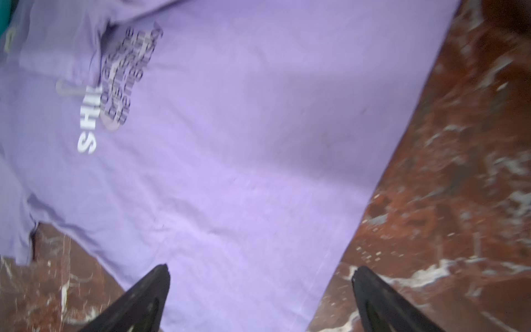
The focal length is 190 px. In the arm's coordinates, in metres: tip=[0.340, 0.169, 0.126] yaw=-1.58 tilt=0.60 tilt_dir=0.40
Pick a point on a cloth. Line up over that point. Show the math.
Cloth: at (211, 166)
Going straight down, the gripper lands at: (283, 225)
Gap right in the picture ≈ -0.084 m
Gap up in the picture ≈ 0.060 m
Picture right, in the arm's axes = (cos(yaw), sin(yaw)) = (cos(-1.58), sin(-1.58)) = (-0.009, -1.000)
Picture up, in the arm's axes = (-sin(yaw), cos(yaw)) = (1.000, -0.009)
Move = gap right × picture right + gap up × picture up = -0.084 × (-0.009, -1.000) + 0.060 × (1.000, -0.009) = (0.061, 0.083) m
Goal = tip + move = (0.340, 0.169) + (0.061, 0.083) = (0.401, 0.252) m
Distance to move = √(0.061² + 0.083²) = 0.103 m
Lined up to begin with (within 0.02 m)? 0.103 ≥ 0.02, so no
